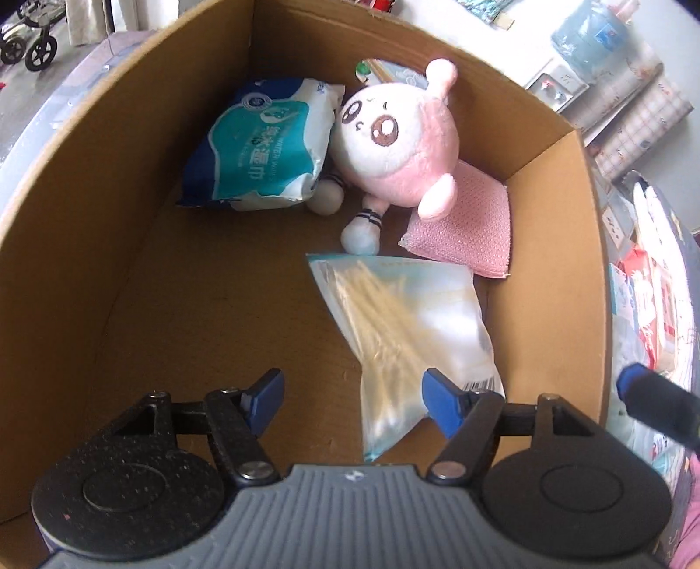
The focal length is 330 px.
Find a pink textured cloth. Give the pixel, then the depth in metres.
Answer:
(464, 232), 0.233 metres

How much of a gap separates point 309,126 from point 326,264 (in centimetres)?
8.7

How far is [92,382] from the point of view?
0.147 meters

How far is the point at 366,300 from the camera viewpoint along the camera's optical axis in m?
0.190

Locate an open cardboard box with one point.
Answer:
(110, 219)

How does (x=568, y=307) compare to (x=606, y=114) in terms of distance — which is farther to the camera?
(x=606, y=114)

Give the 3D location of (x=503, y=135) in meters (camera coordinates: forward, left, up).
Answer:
(0.238, -0.131, 0.138)

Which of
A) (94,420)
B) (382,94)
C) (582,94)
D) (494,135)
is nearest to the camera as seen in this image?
(94,420)

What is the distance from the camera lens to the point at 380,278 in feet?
0.650

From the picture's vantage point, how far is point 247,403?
10.0cm

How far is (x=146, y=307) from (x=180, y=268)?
35 millimetres

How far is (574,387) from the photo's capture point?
14.6 centimetres

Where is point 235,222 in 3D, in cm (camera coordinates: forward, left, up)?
(21.5, 8.2, 5.2)

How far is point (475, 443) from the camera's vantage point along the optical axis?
0.228 feet

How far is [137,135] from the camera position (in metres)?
0.125

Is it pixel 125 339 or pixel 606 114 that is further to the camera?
pixel 606 114

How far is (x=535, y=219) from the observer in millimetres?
221

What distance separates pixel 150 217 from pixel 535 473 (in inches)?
8.94

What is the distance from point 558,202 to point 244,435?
0.797 ft
